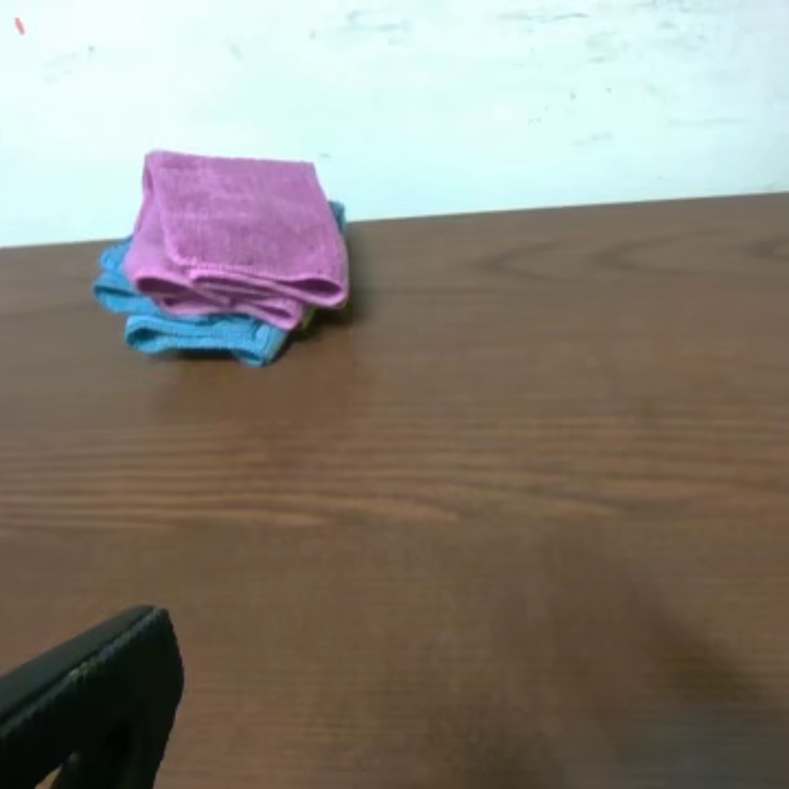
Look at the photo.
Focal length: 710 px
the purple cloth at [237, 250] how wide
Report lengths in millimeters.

122 mm

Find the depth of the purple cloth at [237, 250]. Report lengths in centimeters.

41.8 cm

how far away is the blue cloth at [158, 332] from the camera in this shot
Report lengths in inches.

17.1 in

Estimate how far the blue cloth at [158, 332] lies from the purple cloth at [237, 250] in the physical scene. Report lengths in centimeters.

7.4 cm

